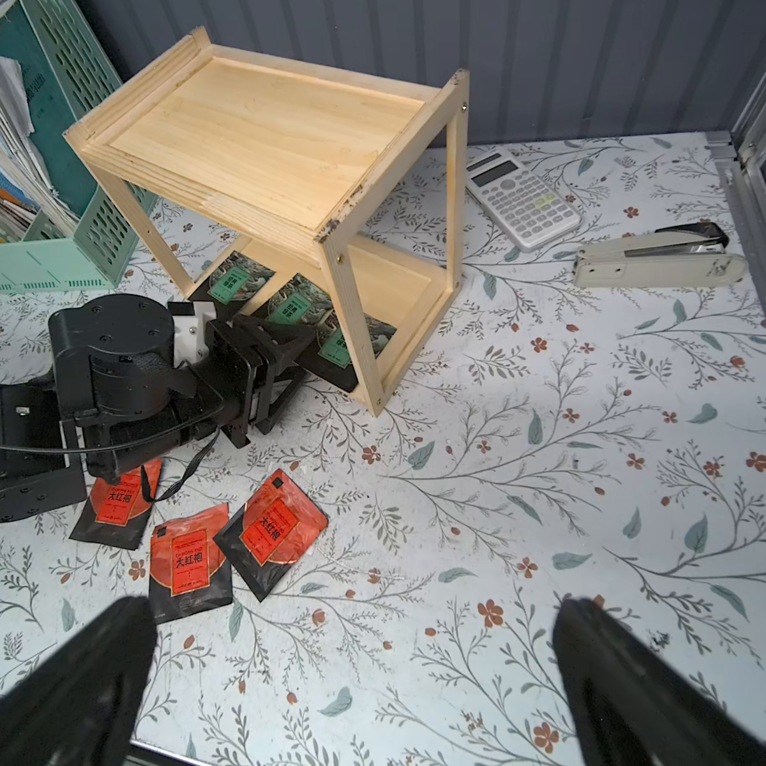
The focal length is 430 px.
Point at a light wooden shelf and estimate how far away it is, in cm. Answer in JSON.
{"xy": [260, 140], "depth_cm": 34.8}
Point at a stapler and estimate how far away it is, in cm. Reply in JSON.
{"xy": [659, 263], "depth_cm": 45.1}
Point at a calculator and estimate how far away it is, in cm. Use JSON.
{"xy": [522, 196], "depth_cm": 54.5}
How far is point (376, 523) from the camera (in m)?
0.398
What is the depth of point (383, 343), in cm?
46.5
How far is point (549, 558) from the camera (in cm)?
35.8
